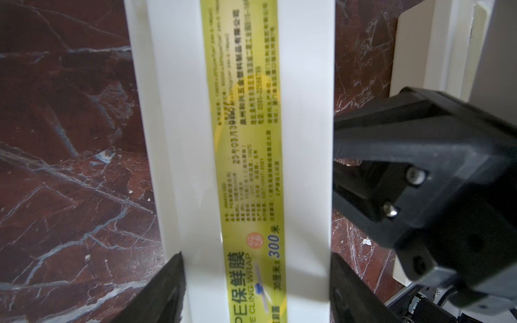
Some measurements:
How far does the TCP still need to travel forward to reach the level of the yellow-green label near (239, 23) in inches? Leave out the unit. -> 1.0
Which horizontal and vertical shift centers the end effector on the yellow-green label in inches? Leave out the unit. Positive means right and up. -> (-0.3, 4.0)
